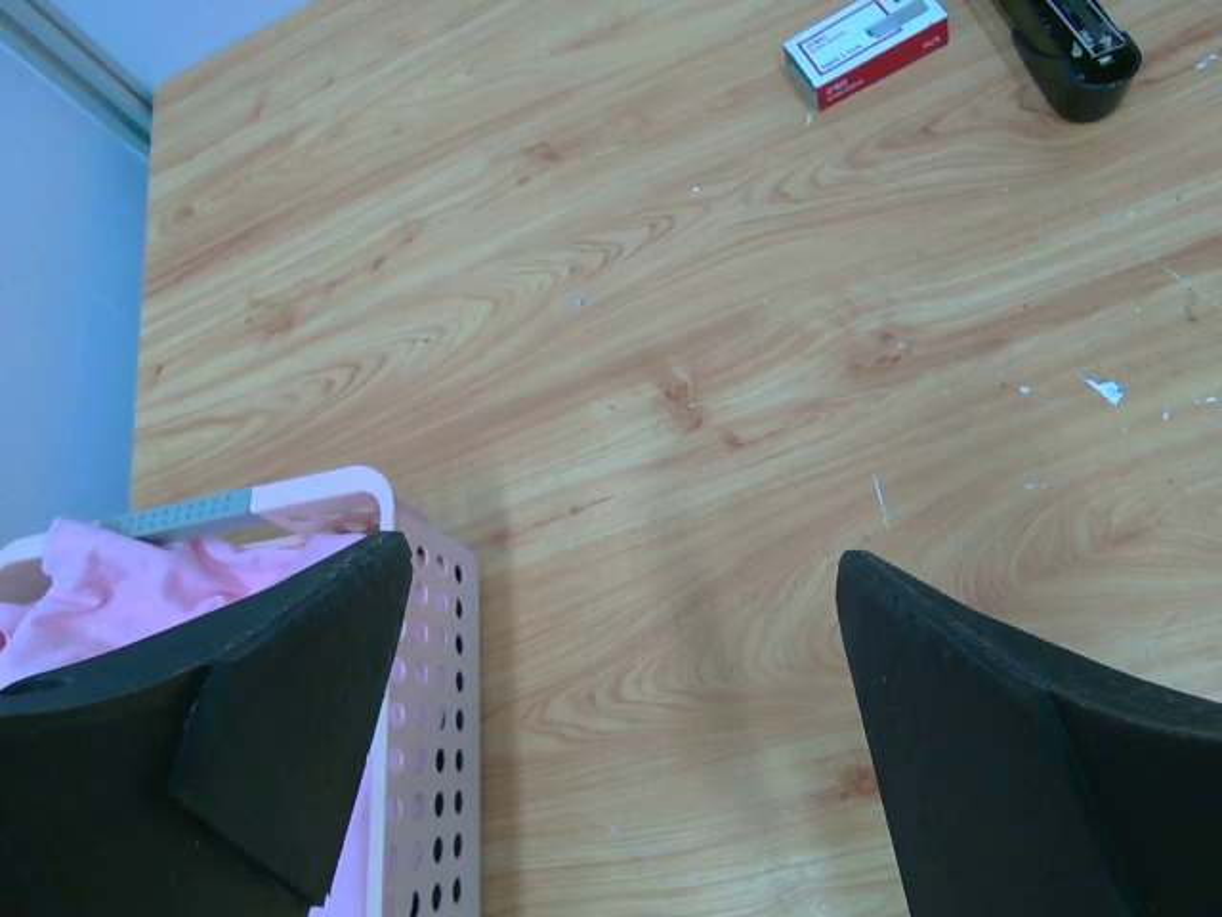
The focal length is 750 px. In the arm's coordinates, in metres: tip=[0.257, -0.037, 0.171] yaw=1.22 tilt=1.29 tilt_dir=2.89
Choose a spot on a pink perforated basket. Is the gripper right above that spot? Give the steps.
Pink perforated basket: at (422, 772)
Where the gripper would land: (756, 667)
Error right in the image ≈ -0.109 m
Error up in the image ≈ -0.041 m
Image right, in the arm's axes = (cos(yaw), sin(yaw)) = (cos(1.22), sin(1.22)) = (0.344, 0.939)
Image up, in the arm's axes = (-sin(yaw), cos(yaw)) = (-0.939, 0.344)
Move = error right * image right + error up * image up = -0.109 * (0.344, 0.939) + (-0.041) * (-0.939, 0.344) = (0.001, -0.116) m
Target = tip + move = (0.257, -0.037) + (0.001, -0.116) = (0.258, -0.153) m
Distance to move = sqrt(0.001^2 + (-0.116)^2) = 0.116 m
Lined up (within 0.02 m)? 0.116 >= 0.02, so no
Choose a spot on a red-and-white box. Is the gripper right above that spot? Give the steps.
Red-and-white box: at (860, 46)
Where the gripper would land: (756, 667)
Error right in the image ≈ 0.069 m
Error up in the image ≈ 0.285 m
Image right, in the arm's axes = (cos(yaw), sin(yaw)) = (cos(1.22), sin(1.22)) = (0.344, 0.939)
Image up, in the arm's axes = (-sin(yaw), cos(yaw)) = (-0.939, 0.344)
Move = error right * image right + error up * image up = 0.069 * (0.344, 0.939) + 0.285 * (-0.939, 0.344) = (-0.244, 0.163) m
Target = tip + move = (0.257, -0.037) + (-0.244, 0.163) = (0.013, 0.126) m
Distance to move = sqrt((-0.244)^2 + 0.163^2) = 0.293 m
Lined up (within 0.02 m)? 0.293 >= 0.02, so no
